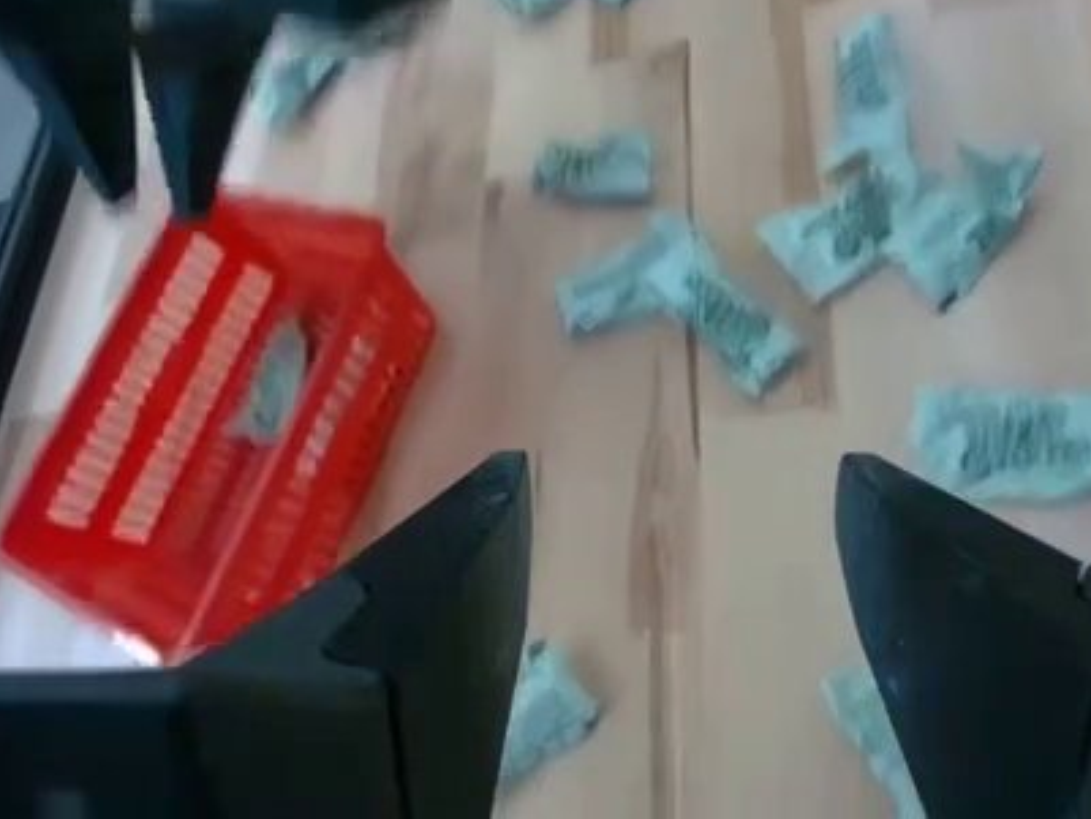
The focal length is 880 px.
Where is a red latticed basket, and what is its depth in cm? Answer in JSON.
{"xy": [178, 521], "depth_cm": 34.7}
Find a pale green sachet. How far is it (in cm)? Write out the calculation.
Position in the image: (1018, 447)
Edges: (1024, 502), (1026, 394)
Size in the image = √((1026 - 1024)² + (502 - 394)²) = 108 px
True size ≈ 2.9 cm
Depth = focal length × true size / size in the image = 880 × 2.9 / 108 = 23.6 cm
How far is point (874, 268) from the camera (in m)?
0.271
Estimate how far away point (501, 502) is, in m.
0.089
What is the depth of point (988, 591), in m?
0.071
